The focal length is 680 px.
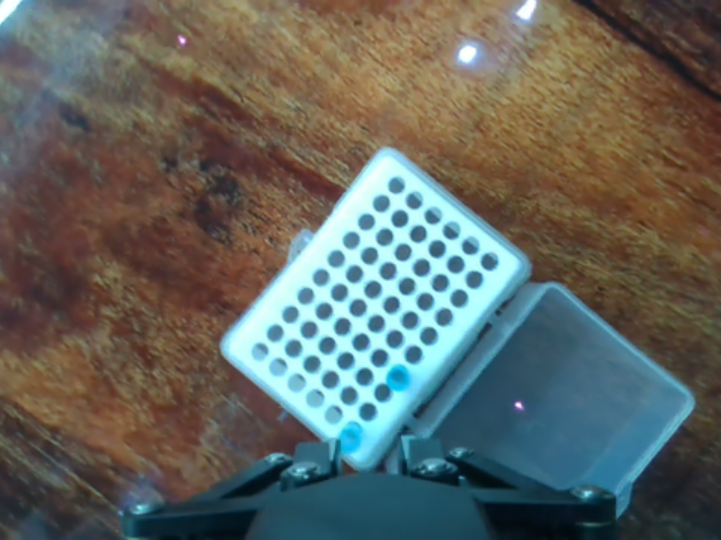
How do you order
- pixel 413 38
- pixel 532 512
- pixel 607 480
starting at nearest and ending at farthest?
pixel 532 512 → pixel 607 480 → pixel 413 38

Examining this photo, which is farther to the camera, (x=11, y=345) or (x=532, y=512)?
(x=11, y=345)

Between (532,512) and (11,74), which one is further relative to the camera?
(11,74)

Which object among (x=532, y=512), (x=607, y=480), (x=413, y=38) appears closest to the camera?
(x=532, y=512)

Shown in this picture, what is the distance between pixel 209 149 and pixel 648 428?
267 millimetres

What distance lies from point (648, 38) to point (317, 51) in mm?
173

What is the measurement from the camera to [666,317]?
0.34 m

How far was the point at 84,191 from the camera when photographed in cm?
36.8

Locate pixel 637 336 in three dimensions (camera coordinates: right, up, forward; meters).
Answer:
(0.141, -0.034, 0.342)

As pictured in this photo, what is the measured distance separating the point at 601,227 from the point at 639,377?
7.8 centimetres

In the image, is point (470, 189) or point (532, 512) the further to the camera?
point (470, 189)

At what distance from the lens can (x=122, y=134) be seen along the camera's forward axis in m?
0.37

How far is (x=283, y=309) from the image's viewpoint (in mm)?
299

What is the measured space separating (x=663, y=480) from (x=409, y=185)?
19.7cm

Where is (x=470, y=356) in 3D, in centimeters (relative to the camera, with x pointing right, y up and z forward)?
(5.1, -4.0, 31.1)

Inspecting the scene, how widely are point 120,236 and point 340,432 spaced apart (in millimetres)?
164

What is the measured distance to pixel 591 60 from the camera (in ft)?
1.15

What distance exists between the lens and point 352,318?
0.973ft

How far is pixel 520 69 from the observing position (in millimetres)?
354

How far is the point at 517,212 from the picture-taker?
350 mm

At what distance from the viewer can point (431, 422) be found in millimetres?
310

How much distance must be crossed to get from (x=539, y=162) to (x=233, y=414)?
0.677 ft

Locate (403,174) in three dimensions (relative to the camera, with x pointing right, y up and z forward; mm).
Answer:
(19, 42, 299)
